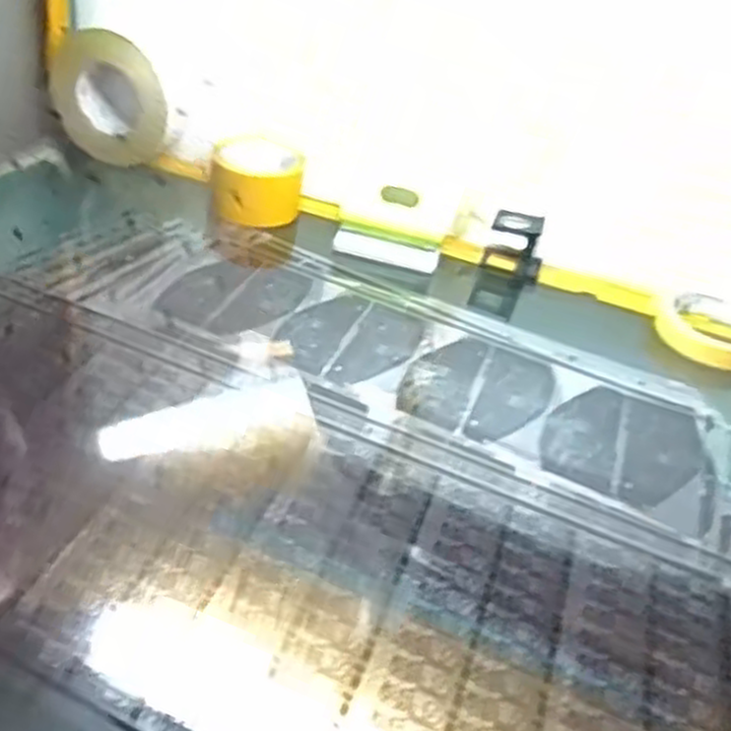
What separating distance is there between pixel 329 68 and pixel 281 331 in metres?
0.41

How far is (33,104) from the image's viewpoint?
93.3cm

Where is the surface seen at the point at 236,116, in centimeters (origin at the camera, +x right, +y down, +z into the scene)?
(-15.7, -29.9, 89.2)

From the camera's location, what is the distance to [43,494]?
441mm

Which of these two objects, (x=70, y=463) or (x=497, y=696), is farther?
(x=70, y=463)

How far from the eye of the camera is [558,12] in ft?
2.73

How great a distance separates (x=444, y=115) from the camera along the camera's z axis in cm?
89.5

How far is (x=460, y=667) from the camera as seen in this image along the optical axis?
418mm

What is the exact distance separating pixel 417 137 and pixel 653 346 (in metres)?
0.35

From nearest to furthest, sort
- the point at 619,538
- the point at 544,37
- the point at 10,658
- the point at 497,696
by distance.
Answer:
the point at 10,658 → the point at 497,696 → the point at 619,538 → the point at 544,37

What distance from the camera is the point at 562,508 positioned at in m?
0.53

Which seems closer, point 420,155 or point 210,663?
point 210,663

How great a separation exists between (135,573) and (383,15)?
2.272 feet

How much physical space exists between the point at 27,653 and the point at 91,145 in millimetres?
591

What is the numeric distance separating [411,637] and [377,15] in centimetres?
69.4

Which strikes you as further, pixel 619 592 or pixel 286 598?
pixel 619 592

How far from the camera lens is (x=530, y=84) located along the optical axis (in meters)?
0.86

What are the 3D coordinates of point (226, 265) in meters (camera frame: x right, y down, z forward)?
(-0.131, -0.093, 0.694)

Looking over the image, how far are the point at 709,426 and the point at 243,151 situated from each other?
477 mm

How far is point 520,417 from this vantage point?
1.945ft

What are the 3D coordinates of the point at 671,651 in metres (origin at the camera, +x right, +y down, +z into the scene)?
(0.160, 0.153, 0.458)

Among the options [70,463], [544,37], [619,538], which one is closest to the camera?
[70,463]

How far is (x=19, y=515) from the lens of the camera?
0.43 metres
